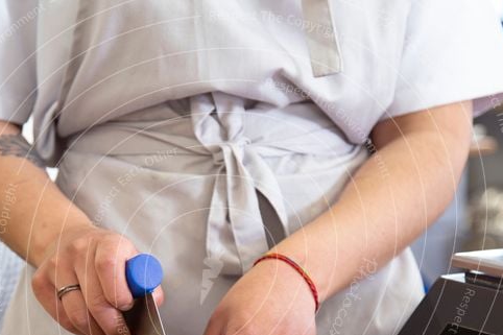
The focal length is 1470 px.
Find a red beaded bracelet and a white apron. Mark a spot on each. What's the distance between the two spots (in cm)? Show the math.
Red beaded bracelet: pixel (297, 270), depth: about 132.1 cm
White apron: pixel (199, 237), depth: about 143.0 cm
Offset across the image: about 9.5 cm
Depth offset = 143.0 - 132.1 = 10.9 cm
Total distance = sqrt(offset across the image^2 + depth offset^2) = sqrt(9.5^2 + 10.9^2) = 14.5 cm
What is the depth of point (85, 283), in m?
1.239
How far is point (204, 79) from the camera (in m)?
1.394
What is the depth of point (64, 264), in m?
1.272
